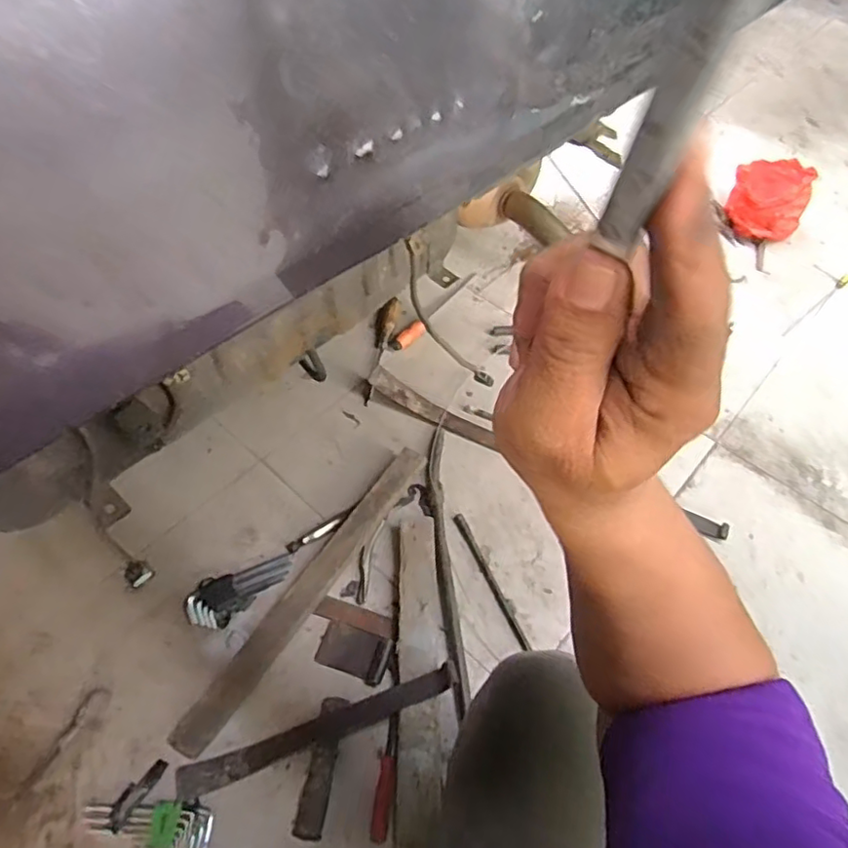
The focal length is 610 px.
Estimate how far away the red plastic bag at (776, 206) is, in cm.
149.2
